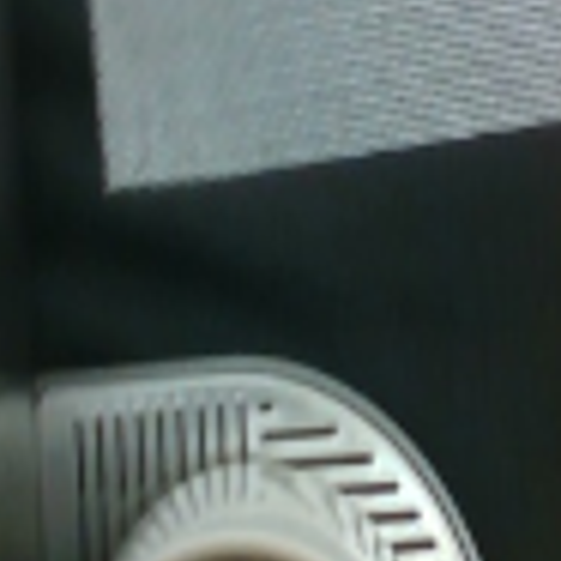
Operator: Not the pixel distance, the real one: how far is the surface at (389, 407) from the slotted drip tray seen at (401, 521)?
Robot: 0.031 m
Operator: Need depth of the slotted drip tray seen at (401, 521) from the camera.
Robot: 0.404 m
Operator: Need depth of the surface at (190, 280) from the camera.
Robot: 0.428 m
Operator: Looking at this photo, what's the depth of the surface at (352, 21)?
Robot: 0.431 m
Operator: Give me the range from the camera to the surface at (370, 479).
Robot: 0.404 m
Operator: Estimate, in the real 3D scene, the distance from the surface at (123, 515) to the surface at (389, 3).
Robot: 0.124 m
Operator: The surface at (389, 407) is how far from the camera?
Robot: 0.428 m
